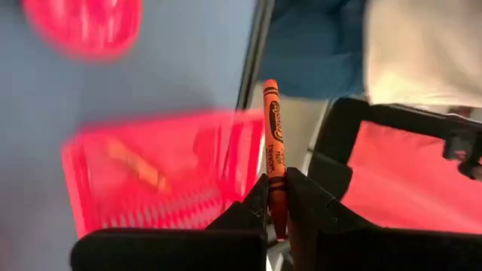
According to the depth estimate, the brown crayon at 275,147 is 10.5 centimetres from the camera.
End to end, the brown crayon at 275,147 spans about 6.9 centimetres.
